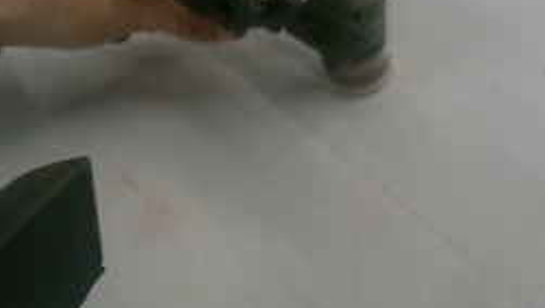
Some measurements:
As the crow flies, pixel (305, 170) to the jar seen at (350, 5) is 8 cm.
In the depth comparison of pixel (305, 170) and pixel (485, 291), the closer one is pixel (485, 291).
Measured from the camera, pixel (370, 135) is 25 cm away.
The Euclidean distance from pixel (467, 50) to pixel (485, 291) measures 14 cm.
